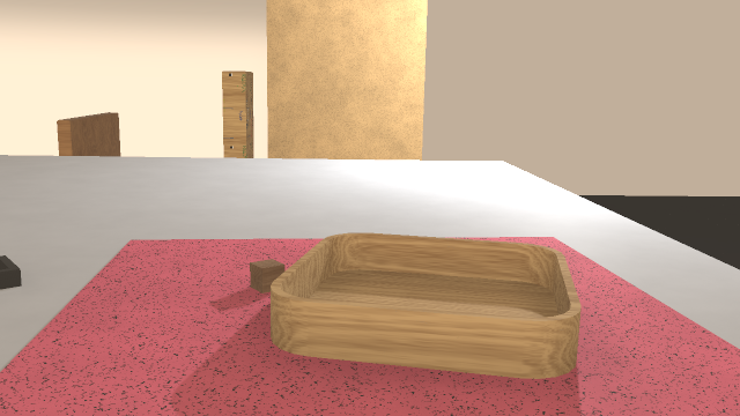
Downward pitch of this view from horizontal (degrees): 11
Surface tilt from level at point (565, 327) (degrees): 90
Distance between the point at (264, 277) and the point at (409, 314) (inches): 6.9
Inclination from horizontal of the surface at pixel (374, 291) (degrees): 0
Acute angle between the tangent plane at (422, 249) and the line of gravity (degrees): 0
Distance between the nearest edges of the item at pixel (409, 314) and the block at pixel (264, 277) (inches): 0.9
